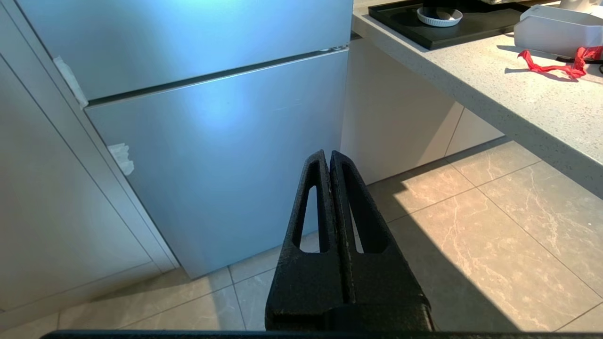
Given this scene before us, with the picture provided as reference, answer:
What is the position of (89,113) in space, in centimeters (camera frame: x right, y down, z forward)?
(-43.9, -10.8, 63.8)

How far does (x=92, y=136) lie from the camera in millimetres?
756

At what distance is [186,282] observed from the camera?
1171 millimetres

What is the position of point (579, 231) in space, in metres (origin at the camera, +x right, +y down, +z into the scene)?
(1.128, 0.271, 1.277)

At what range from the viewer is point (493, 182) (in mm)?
1472

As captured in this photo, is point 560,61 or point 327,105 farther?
point 327,105

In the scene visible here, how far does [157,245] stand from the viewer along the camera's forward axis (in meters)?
1.084

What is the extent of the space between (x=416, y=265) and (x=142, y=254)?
39.67 inches

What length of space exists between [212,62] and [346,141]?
22.81 inches

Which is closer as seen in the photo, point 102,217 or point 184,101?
point 184,101

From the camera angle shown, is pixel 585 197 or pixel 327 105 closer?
pixel 327 105

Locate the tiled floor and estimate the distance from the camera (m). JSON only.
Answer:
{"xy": [471, 226], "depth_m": 1.305}

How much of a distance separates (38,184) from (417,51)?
37.50 inches

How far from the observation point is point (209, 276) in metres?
1.187

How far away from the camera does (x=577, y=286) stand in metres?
1.123

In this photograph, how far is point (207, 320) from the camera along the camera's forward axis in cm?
107.3

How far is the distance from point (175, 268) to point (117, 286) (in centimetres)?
20.5

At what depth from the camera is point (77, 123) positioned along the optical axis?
0.723 m
